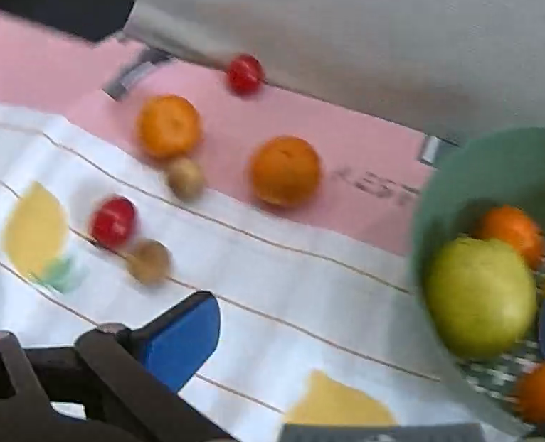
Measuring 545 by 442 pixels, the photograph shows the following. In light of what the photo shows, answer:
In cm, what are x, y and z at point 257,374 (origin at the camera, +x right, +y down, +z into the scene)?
(-1.0, 8.8, 29.7)

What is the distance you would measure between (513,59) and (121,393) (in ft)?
1.185

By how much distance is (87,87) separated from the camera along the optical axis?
415 millimetres

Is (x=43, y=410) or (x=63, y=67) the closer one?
(x=43, y=410)

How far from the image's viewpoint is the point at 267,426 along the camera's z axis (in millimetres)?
281

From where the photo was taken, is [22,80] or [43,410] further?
[22,80]

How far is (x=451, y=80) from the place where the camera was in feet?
1.229

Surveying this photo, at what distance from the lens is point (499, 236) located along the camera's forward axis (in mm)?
301

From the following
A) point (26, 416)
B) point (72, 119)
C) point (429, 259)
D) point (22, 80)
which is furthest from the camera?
point (22, 80)

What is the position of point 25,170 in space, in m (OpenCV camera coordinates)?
(-0.186, -0.033, 0.365)

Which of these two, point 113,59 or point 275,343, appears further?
point 113,59

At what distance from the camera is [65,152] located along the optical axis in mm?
378

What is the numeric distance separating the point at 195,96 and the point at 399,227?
0.200 meters

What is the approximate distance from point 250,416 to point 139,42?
35.1 centimetres

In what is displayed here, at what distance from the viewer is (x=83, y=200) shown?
0.365 metres

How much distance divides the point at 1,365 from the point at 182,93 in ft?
1.205

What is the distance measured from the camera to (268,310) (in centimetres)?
31.9

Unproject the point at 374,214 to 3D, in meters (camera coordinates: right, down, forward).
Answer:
(0.069, -0.004, 0.354)

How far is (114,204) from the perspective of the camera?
340mm

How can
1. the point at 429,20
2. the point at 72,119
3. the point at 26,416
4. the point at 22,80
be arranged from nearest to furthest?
the point at 26,416, the point at 429,20, the point at 72,119, the point at 22,80

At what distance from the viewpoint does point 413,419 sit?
28.1 cm

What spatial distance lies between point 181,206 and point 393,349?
0.560 ft

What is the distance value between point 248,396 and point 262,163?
0.482 ft
